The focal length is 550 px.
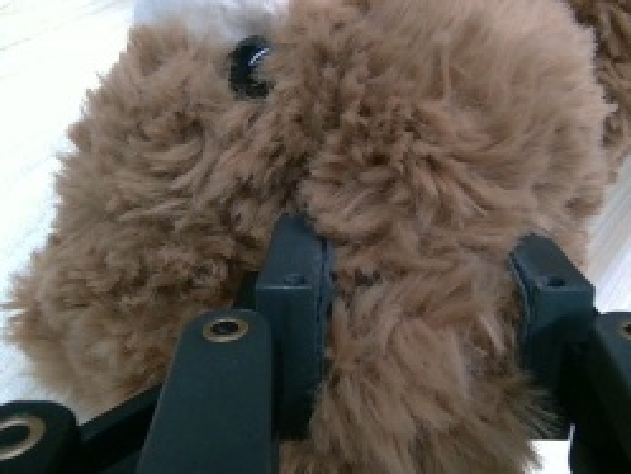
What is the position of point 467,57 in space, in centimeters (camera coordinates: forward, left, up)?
(8.6, -2.5, 2.9)

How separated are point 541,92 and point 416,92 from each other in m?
0.02

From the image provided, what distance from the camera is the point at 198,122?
0.333 ft

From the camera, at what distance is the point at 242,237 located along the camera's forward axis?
0.330 ft

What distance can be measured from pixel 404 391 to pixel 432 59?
0.170 feet

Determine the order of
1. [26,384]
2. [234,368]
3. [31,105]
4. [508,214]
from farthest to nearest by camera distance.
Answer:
[31,105] → [26,384] → [508,214] → [234,368]

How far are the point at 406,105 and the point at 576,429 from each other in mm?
54

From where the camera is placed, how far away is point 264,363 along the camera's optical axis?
0.219ft

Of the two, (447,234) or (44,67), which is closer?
(447,234)

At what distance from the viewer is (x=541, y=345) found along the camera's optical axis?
0.257ft

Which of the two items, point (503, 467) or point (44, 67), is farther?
point (44, 67)

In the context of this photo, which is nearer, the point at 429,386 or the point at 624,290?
the point at 429,386

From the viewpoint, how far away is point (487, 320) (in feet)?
0.27

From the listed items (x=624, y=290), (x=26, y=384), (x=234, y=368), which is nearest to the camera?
(x=234, y=368)

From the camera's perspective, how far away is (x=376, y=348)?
8.2cm

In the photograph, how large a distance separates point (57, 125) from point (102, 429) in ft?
0.48

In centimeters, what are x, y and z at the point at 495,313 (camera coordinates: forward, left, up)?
(8.2, -2.7, -1.2)

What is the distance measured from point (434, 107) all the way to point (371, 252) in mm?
25

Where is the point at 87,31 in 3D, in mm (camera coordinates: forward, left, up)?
(205, 83, 75)

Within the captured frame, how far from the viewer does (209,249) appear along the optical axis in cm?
10.2

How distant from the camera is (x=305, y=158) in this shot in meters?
0.09

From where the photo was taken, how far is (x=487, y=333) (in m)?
0.08

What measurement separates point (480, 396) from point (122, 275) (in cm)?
6.8
